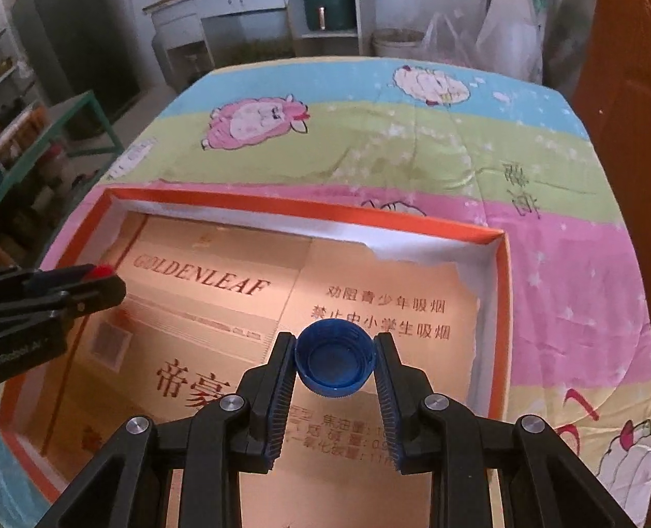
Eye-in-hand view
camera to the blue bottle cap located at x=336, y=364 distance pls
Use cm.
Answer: about 11.5 centimetres
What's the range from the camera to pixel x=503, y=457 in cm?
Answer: about 5.7 centimetres
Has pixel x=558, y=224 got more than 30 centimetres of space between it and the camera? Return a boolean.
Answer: false
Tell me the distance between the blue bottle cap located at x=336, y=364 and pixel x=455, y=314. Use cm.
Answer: about 7.6 centimetres
